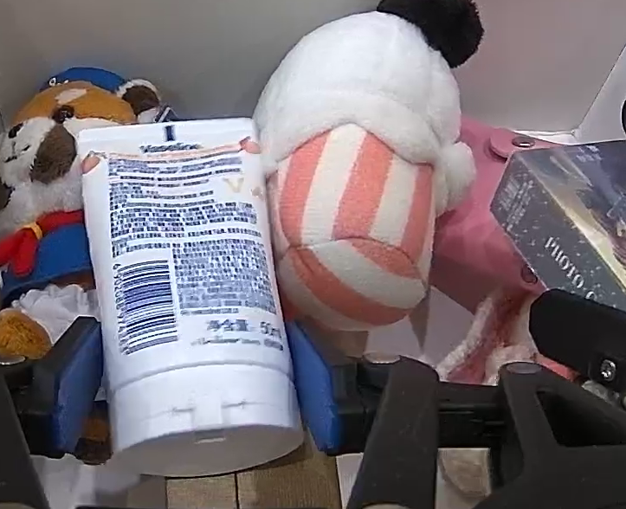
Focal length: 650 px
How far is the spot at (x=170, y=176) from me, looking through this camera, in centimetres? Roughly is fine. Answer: Somewhere near 16 cm.
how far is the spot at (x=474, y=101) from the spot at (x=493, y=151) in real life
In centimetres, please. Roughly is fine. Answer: Around 5 cm.
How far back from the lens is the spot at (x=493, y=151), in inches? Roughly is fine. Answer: 10 in.
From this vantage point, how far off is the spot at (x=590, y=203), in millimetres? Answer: It's roughly 172 mm from the lens.
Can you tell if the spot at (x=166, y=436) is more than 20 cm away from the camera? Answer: No.
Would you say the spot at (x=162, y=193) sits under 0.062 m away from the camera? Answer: No.
